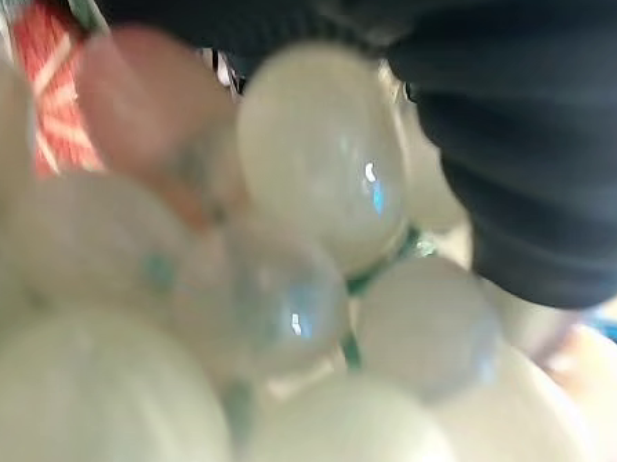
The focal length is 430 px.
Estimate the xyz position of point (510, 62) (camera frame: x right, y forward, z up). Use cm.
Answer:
(2.0, 4.7, 1.7)

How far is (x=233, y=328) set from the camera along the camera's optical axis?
0.063 m

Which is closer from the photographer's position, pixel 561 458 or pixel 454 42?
pixel 454 42

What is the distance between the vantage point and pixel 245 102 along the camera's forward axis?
6.5 cm

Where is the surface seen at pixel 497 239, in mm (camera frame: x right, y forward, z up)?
(28, 64, -1)

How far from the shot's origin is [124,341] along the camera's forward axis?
0.193 ft

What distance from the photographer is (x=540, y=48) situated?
0.045 m

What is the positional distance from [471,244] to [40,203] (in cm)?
6.9

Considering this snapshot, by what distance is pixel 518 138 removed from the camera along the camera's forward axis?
0.054m

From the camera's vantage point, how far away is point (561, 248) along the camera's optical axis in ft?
0.202

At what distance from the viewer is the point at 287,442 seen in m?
0.059

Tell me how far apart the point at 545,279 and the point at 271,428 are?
47 millimetres

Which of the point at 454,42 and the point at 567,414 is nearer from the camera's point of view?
the point at 454,42

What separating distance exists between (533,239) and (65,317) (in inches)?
2.63

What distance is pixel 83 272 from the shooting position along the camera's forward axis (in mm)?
66

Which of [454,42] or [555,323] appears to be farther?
[555,323]

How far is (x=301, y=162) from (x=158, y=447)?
0.042m

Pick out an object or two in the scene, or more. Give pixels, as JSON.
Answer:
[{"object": "grapes", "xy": [304, 162]}]
